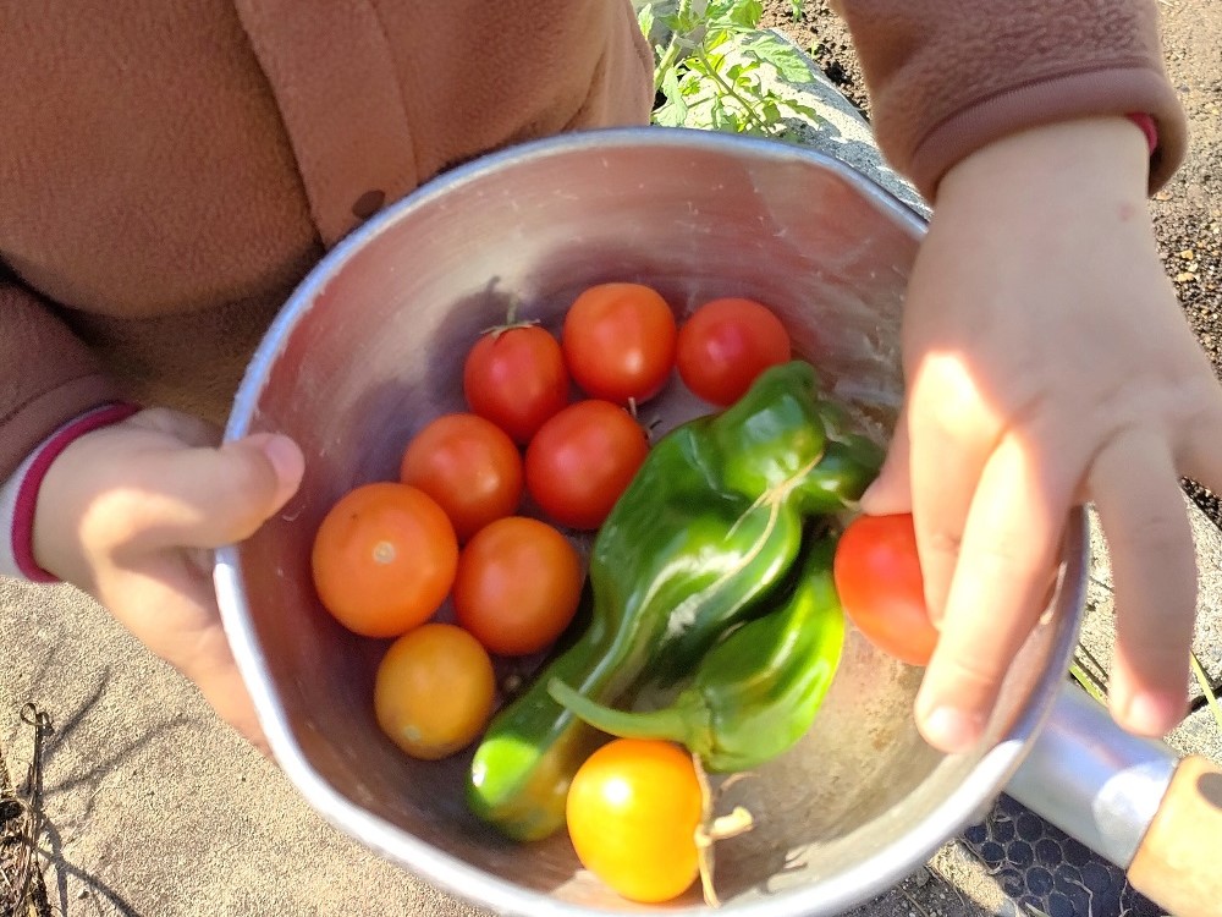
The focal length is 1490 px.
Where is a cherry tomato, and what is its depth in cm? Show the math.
Position in the image: (637, 818)
Edge pixels: (623, 739), (651, 902)
Size in pixels = √((651 - 623)² + (902 - 739)²) = 165 px
Physical size ≈ 3.0 cm
Distance = focal length · physical size / size in pixels = 1490 · 3.0 / 165 = 27.1 cm
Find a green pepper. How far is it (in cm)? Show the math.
Position in the image: (672, 577)
Edge pixels: (482, 816), (815, 386)
Size in pixels = √((815 - 482)² + (816 - 386)²) = 544 px
Physical size ≈ 11.2 cm
Distance = focal length · physical size / size in pixels = 1490 · 11.2 / 544 = 30.7 cm
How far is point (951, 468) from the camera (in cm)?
25.4
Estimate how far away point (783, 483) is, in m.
0.306
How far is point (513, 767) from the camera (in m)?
0.285
